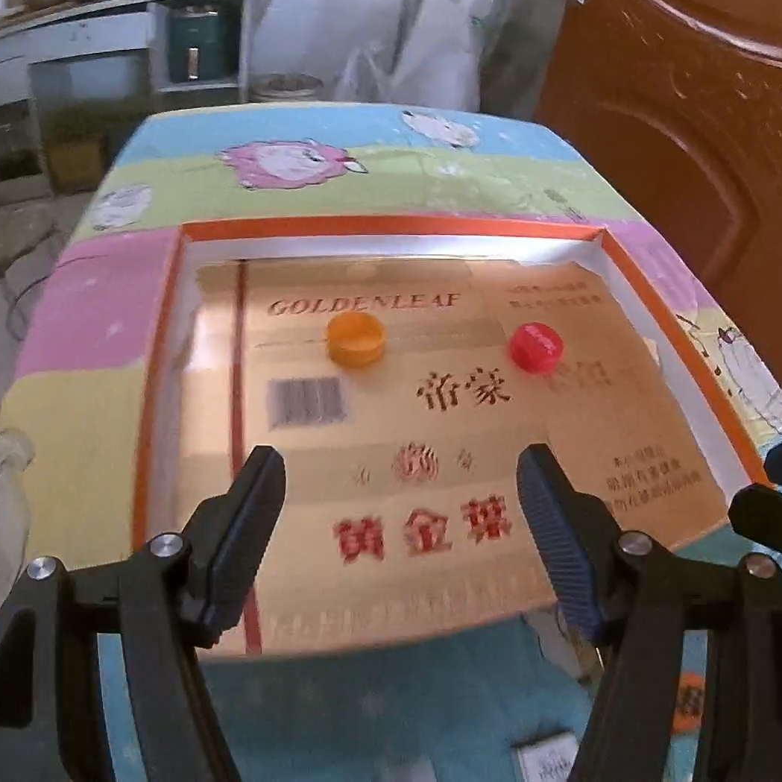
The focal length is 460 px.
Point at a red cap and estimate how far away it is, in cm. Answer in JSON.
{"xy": [534, 346], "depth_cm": 24.1}
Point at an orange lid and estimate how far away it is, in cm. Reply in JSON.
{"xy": [356, 339], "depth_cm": 22.7}
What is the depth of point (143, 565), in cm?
6.5
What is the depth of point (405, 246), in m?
0.293
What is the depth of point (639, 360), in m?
0.268
